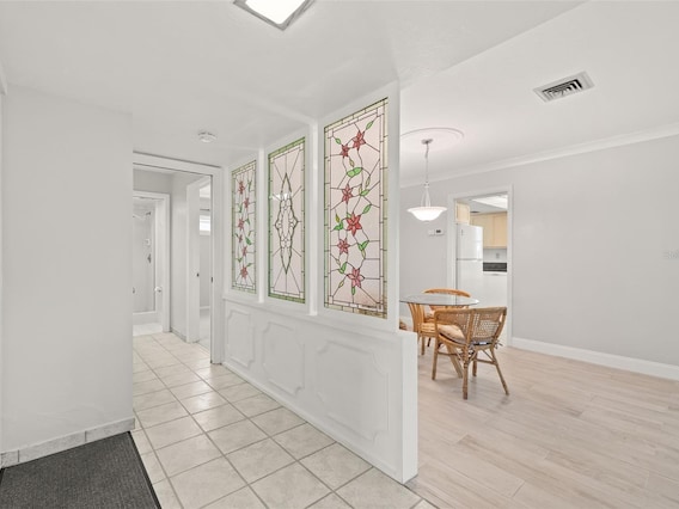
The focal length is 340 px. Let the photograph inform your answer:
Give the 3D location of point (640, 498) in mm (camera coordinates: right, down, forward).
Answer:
(1595, 1302, 1878)

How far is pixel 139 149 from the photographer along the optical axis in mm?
3265

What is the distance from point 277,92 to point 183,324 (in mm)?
4054

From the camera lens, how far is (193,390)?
10.5 feet

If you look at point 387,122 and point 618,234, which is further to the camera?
point 618,234

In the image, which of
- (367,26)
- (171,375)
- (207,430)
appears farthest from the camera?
(171,375)

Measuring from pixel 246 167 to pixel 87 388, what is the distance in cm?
240

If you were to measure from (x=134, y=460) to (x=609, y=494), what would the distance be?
276 centimetres

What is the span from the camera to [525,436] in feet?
8.07

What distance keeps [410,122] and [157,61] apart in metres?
2.32

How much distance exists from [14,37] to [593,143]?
16.9 ft

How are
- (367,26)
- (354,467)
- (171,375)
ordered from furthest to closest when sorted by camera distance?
(171,375) > (354,467) > (367,26)

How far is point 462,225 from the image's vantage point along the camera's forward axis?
218 inches

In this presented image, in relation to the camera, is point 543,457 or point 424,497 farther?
point 543,457

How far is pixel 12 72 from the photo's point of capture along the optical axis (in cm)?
189

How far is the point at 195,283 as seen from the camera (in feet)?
15.9

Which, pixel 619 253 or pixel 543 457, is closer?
pixel 543 457

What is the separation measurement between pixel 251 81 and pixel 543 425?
3.20m

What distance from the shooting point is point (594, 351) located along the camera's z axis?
409 centimetres

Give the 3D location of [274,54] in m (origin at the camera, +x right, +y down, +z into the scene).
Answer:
(-0.35, -1.07, 1.79)

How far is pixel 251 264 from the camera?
351cm

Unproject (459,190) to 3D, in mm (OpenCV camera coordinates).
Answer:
(1842, -989, 5314)

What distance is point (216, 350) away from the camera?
3969mm
